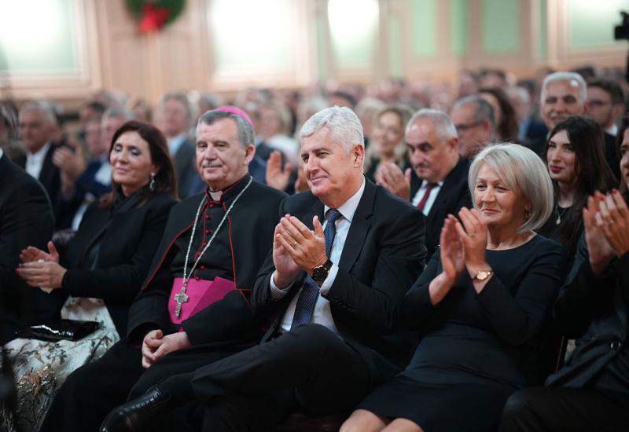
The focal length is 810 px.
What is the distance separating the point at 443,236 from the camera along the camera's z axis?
2.46m

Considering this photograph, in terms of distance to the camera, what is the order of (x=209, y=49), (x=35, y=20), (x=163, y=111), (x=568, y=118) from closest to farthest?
(x=568, y=118) → (x=163, y=111) → (x=35, y=20) → (x=209, y=49)

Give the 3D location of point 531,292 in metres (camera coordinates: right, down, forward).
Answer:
(0.65, 0.23, 2.42)

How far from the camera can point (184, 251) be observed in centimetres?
328

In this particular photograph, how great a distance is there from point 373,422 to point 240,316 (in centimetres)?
78

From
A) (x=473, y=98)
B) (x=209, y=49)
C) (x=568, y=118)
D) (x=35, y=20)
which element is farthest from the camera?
(x=209, y=49)

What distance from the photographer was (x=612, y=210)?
85.4 inches

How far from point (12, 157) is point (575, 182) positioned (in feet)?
10.4

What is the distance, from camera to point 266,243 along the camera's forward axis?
3166 millimetres

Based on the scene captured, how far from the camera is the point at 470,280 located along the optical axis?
2.56 metres

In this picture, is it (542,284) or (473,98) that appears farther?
(473,98)

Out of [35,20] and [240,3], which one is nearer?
[35,20]

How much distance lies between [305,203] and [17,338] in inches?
54.9

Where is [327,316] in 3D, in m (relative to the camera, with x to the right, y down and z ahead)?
(0.04, 0.34, 2.74)

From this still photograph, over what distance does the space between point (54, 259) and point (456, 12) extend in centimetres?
1052

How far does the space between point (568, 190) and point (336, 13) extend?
10.1m

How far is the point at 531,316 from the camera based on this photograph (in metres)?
2.38

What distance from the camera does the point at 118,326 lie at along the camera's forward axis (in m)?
3.43

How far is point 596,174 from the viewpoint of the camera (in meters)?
3.06

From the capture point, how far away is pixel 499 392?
7.85ft

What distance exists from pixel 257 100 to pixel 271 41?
4.85m

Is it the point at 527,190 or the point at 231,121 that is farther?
the point at 231,121

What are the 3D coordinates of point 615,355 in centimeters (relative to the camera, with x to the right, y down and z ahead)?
(85, 39, 228)
